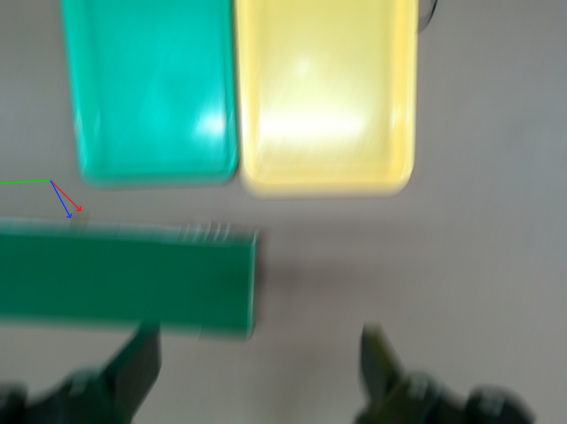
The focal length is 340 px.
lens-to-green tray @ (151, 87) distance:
21.5 inches
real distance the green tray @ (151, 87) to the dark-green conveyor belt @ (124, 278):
12.0 inches
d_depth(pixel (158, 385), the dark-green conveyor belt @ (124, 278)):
4.0 inches
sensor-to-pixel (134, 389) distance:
5.0 inches
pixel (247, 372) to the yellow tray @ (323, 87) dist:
20.0 inches
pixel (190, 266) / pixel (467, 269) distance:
17.9 inches
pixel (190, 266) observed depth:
20.2 inches
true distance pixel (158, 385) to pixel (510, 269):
25.7 inches
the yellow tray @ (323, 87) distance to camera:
21.3 inches
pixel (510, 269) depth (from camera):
22.7 inches
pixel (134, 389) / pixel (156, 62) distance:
21.1 inches
